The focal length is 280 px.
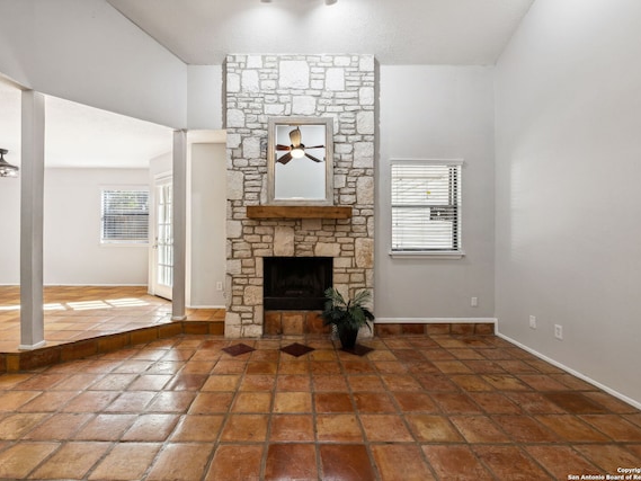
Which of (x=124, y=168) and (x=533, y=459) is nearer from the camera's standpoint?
(x=533, y=459)

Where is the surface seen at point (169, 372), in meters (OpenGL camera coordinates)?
(-1.36, -1.18, -2.46)

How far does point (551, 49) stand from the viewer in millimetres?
2876

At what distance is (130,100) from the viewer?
2.98 metres

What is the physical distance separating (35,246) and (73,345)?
1.01m

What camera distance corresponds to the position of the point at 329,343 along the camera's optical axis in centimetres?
327

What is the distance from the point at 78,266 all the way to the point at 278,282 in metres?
4.72

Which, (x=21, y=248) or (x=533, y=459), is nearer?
(x=533, y=459)

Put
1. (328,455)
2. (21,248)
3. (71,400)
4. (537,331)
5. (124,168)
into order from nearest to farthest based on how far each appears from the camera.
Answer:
(328,455)
(71,400)
(21,248)
(537,331)
(124,168)

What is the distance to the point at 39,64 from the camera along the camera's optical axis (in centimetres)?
237

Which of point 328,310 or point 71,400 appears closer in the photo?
point 71,400

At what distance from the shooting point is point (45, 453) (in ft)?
4.90

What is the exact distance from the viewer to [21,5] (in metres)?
2.26

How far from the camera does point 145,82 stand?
3.10 meters

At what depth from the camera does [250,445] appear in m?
1.63

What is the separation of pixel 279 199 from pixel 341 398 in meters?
2.11

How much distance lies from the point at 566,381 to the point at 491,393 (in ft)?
2.54

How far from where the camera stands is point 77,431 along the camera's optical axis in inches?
65.9

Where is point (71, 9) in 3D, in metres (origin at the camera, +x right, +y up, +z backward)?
(-2.35, 2.18, -2.53)

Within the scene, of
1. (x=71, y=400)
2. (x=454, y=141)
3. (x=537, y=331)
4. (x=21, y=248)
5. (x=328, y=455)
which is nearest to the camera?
(x=328, y=455)

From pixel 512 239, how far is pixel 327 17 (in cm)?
321

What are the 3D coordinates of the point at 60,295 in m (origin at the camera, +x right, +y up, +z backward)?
(-4.41, -0.93, -4.53)

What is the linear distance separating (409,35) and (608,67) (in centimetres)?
183
